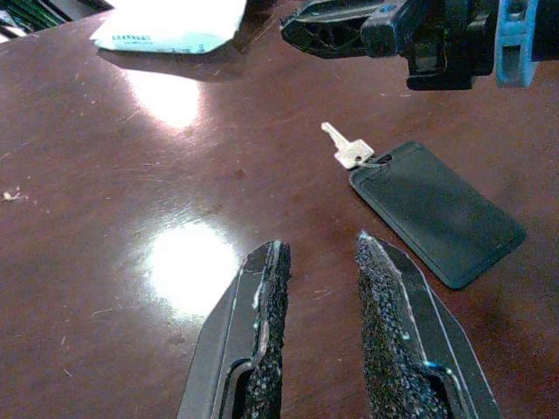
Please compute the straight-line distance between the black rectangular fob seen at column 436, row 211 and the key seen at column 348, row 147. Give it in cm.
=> 8.1 centimetres.
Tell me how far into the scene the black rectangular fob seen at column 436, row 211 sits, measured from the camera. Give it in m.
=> 0.231 metres.
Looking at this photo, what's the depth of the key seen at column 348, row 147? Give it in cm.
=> 27.2 centimetres.
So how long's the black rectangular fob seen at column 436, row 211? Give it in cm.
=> 10.4 centimetres.
